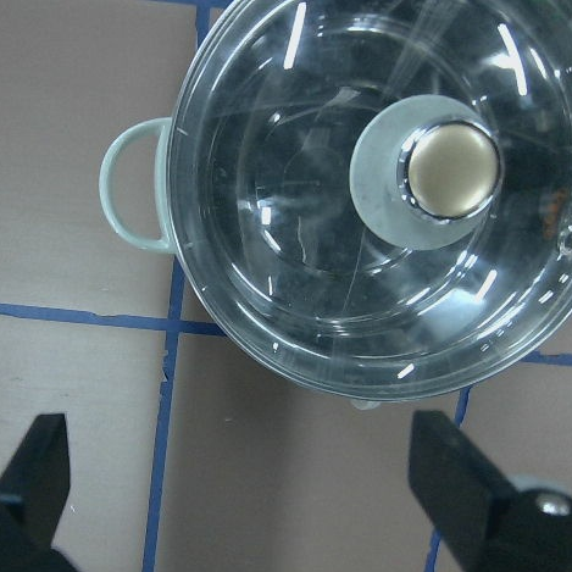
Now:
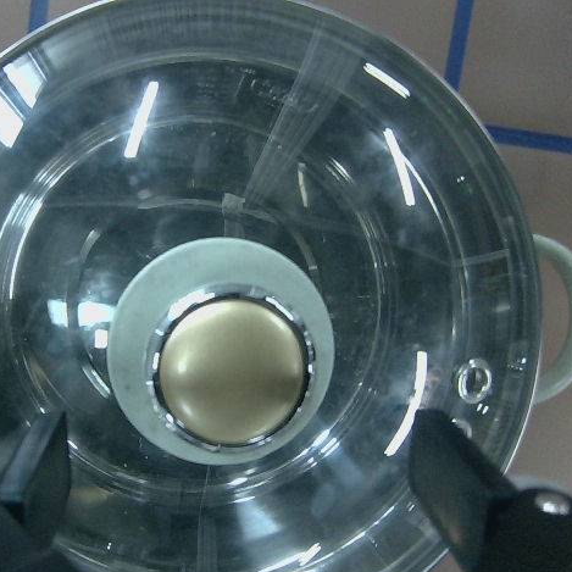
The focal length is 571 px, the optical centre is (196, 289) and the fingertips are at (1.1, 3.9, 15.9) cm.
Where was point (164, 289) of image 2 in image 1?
[391, 129]
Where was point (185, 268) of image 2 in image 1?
[405, 114]
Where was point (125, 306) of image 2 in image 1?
[363, 144]
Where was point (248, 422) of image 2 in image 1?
[466, 200]
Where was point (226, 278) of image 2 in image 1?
[436, 118]
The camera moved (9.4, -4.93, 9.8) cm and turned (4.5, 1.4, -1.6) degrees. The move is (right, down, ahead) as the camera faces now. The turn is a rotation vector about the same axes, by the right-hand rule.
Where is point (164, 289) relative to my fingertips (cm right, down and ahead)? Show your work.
In image 1: (391, 129)
Lens distortion: small
Without the rotation = (391, 129) rotated by (-4.5, -1.4, 1.6) degrees = (376, 183)
Parallax in x = 376 - 164 = 212 px
Pixels from centre = 376 - 196 = 180 px
Depth = (focal length * move right - pixels from centre * move ahead) / parallax = (571 * 9.4 - 180 * 9.8) / 212 = (5367.4 - 1764) / 212 = 3603.4 / 212 = 17.0 cm
Right of the camera = (x - centre x) * depth / focal length = (164 - 196) * 17.0 / 571 = -1.0 cm
Down from the camera = (y - centre y) * depth / focal length = (289 - 289) * 17.0 / 571 = 0.0 cm
From the fingertips = (right, down, depth) - fingertips = (-1.0, 0.0, 17.0) - (1.1, 3.9, 15.9) = (-2.1, -3.9, 1.1) cm
Between the fingers? no
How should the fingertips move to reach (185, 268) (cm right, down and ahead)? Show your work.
In image 1: (405, 114)
Lens distortion: small
Without the rotation = (405, 114) rotated by (-4.5, -1.4, 1.6) degrees = (389, 169)
Parallax in x = 389 - 185 = 204 px
Pixels from centre = 389 - 196 = 193 px
Depth = (focal length * move right - pixels from centre * move ahead) / parallax = (571 * 9.4 - 193 * 9.8) / 204 = (5367.4 - 1891.4) / 204 = 3476 / 204 = 17.0 cm
Right of the camera = (x - centre x) * depth / focal length = (185 - 196) * 17.0 / 571 = -0.3 cm
Down from the camera = (y - centre y) * depth / focal length = (268 - 289) * 17.0 / 571 = -0.6 cm
From the fingertips = (right, down, depth) - fingertips = (-0.3, -0.6, 17.0) - (1.1, 3.9, 15.9) = (-1.4, -4.5, 1.1) cm
Between the fingers? no
